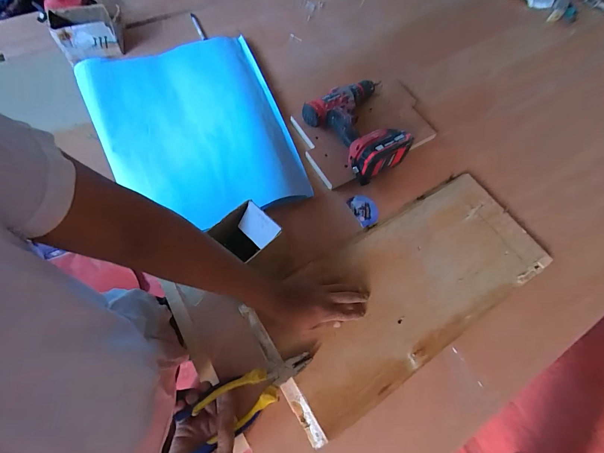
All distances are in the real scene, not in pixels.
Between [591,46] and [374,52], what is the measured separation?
1.935 ft

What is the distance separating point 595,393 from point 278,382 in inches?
58.54

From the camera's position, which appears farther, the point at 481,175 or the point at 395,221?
the point at 481,175

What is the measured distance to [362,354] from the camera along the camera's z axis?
1.608 feet

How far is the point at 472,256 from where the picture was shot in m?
0.571

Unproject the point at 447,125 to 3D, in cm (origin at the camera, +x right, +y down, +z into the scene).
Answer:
(34.3, -23.8, 70.5)

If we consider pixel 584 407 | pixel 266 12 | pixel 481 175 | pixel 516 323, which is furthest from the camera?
pixel 584 407

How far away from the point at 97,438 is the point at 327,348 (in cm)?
32.4

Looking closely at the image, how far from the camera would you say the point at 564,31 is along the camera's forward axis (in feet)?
2.810

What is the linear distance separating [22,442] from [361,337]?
1.382 feet

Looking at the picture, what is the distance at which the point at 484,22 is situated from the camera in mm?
878

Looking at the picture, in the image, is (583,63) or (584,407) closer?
(583,63)

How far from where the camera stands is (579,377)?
123.5 centimetres

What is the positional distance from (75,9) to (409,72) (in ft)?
2.702

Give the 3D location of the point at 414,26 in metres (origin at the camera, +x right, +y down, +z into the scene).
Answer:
(0.322, -0.575, 0.859)

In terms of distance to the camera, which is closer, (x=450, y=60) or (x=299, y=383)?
(x=299, y=383)

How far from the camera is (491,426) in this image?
1.123 m

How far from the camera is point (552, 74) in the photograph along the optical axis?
791 mm

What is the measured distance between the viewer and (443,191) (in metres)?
0.619

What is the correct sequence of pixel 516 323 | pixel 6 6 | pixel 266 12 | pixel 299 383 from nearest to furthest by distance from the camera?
pixel 299 383
pixel 516 323
pixel 266 12
pixel 6 6

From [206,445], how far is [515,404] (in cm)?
126.2

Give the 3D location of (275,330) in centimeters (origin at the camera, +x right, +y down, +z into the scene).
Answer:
(-4.3, 17.0, 48.7)

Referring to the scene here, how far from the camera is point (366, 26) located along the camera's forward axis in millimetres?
865
